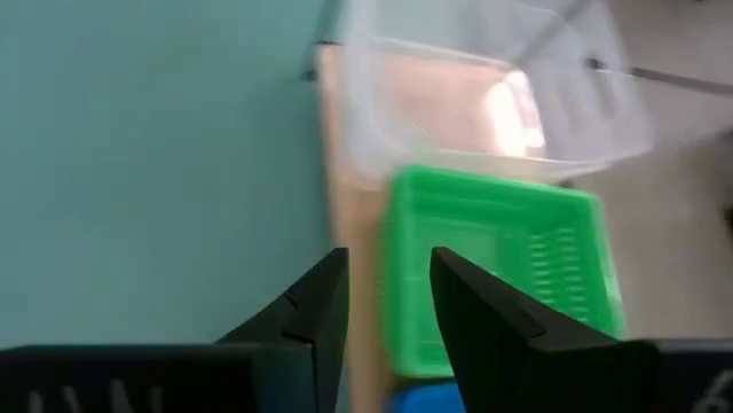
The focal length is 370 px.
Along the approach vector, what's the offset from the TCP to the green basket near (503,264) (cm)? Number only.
16.5
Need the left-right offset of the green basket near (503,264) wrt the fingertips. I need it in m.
0.100 right
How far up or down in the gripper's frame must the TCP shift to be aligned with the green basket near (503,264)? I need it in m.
0.092 down
